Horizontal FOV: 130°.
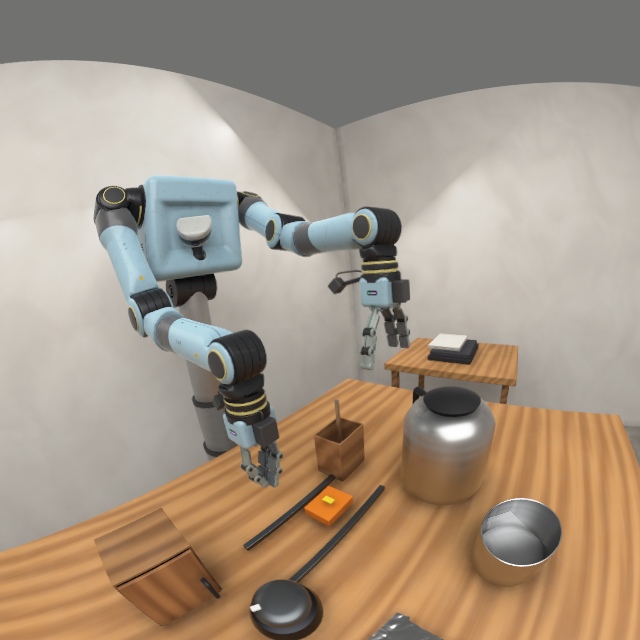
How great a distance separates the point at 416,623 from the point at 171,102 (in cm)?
193.9

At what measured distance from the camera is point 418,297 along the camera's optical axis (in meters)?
1.993

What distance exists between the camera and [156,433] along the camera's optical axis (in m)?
1.126

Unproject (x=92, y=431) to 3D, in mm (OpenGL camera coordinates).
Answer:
(-986, -483, -877)

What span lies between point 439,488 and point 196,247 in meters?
0.819

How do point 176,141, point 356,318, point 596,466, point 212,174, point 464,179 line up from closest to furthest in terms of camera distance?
point 596,466 → point 176,141 → point 212,174 → point 464,179 → point 356,318

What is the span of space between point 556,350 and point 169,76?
2836mm

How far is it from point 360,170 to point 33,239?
218.1 cm

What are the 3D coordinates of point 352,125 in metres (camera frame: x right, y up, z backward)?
(0.271, 1.624, -1.963)

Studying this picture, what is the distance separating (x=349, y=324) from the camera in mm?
2338

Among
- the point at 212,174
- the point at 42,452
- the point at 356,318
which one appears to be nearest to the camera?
the point at 42,452

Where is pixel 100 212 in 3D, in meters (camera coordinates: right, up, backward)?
(-0.552, 0.270, -0.524)

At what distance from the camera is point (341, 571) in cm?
30.1

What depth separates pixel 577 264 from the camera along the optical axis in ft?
3.975

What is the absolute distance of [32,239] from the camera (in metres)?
0.655

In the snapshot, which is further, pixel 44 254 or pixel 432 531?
pixel 44 254

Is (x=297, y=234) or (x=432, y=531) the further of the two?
(x=297, y=234)

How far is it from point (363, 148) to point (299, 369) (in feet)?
5.853

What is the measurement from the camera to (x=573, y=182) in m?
1.093

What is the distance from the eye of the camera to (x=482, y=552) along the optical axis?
0.790ft

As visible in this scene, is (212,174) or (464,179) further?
(464,179)

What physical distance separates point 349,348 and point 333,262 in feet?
2.398

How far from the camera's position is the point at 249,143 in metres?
1.438
